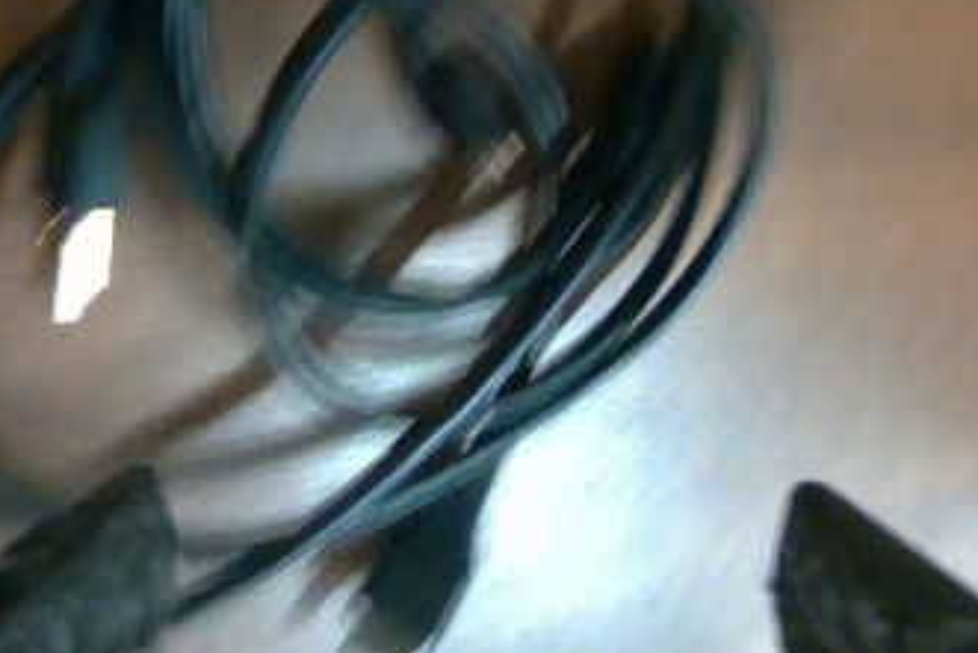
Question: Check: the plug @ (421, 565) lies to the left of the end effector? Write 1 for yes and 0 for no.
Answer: 1

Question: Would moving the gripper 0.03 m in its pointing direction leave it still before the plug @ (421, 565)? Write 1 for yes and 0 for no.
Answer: 1

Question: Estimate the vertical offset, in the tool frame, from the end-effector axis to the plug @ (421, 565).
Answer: 0.090 m down

